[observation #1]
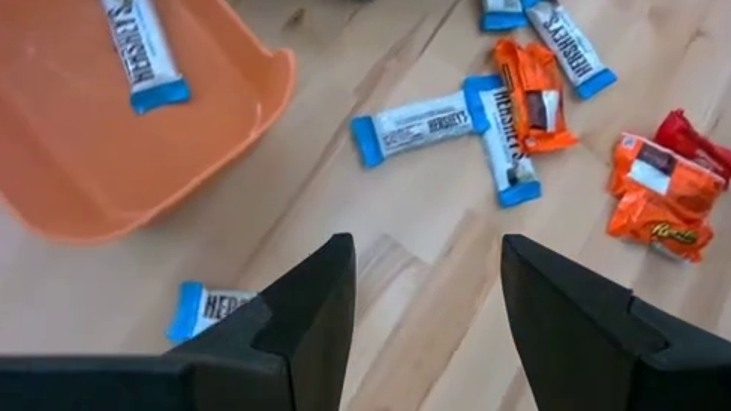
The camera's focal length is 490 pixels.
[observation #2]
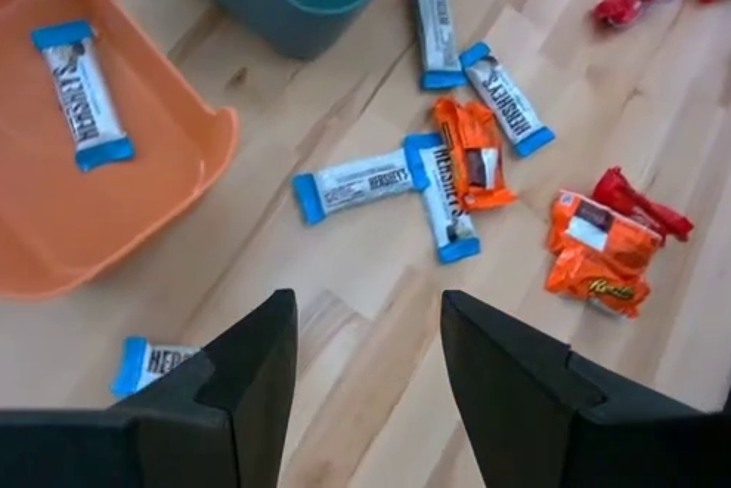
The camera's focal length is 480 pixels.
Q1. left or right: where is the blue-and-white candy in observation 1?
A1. Left.

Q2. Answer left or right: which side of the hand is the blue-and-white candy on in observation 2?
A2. Left.

